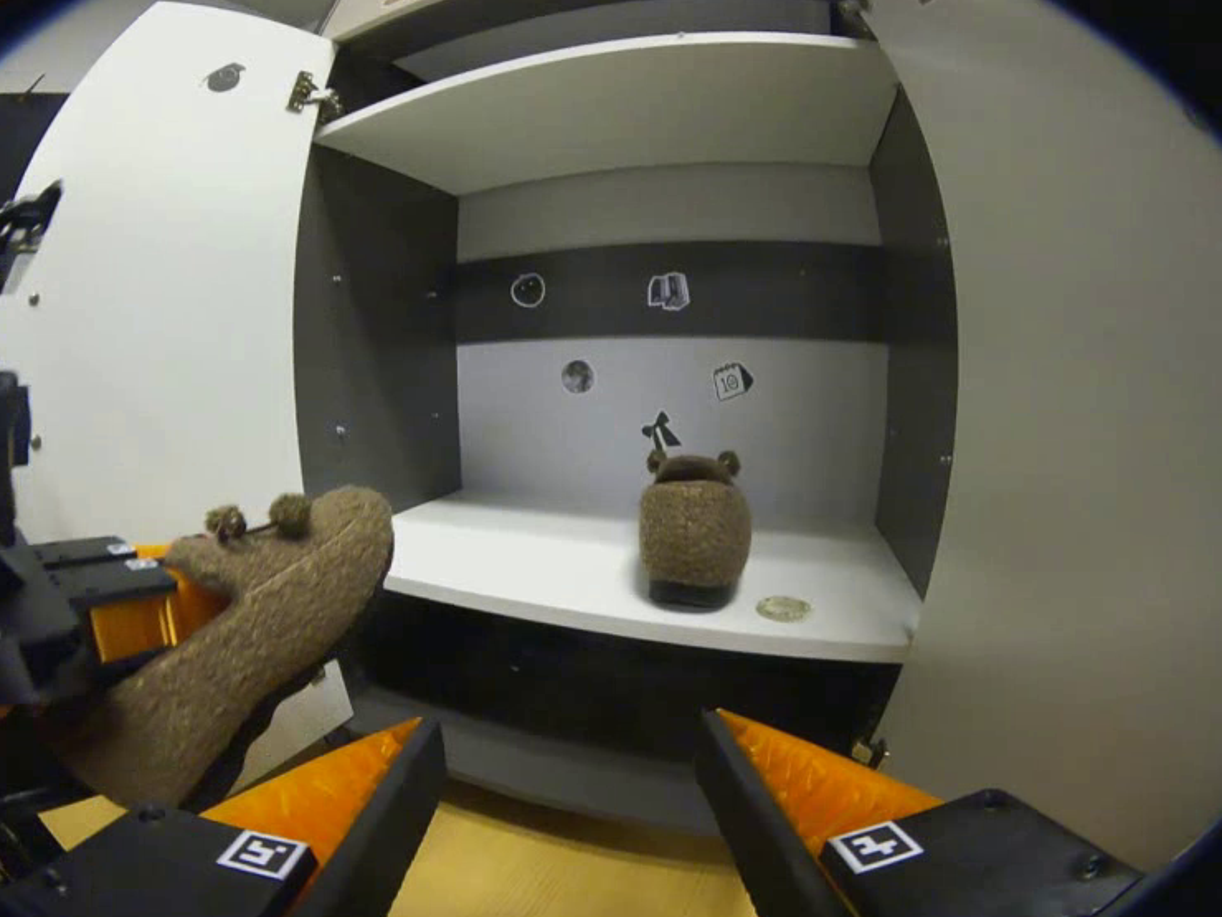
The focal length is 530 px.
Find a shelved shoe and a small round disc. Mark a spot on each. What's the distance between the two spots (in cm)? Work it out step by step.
Shelved shoe: pixel (696, 527), depth ≈ 29.9 cm
Small round disc: pixel (781, 607), depth ≈ 31.6 cm
Offset across the image ≈ 9.0 cm
Depth offset = 31.6 - 29.9 = 1.7 cm
Straight-line distance = sqrt(offset across the image^2 + depth offset^2) = sqrt(9.0^2 + 1.7^2) = 9.2 cm
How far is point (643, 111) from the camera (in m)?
0.35
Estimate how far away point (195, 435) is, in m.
0.30
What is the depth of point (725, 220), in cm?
47.4
